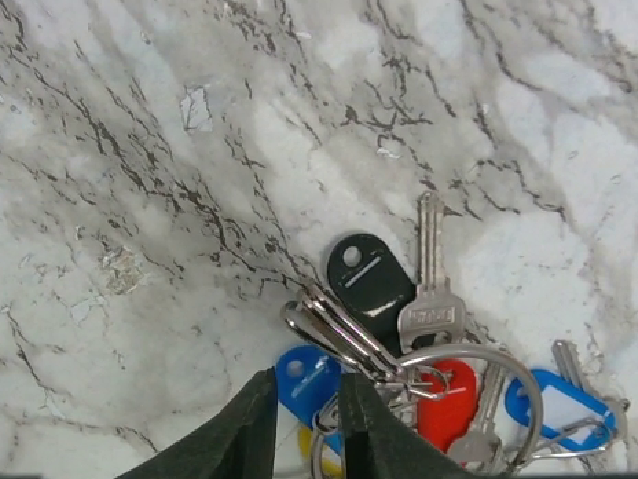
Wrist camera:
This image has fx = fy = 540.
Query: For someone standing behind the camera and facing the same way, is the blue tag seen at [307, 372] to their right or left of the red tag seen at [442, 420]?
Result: left
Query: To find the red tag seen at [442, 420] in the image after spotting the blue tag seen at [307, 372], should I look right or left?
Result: right
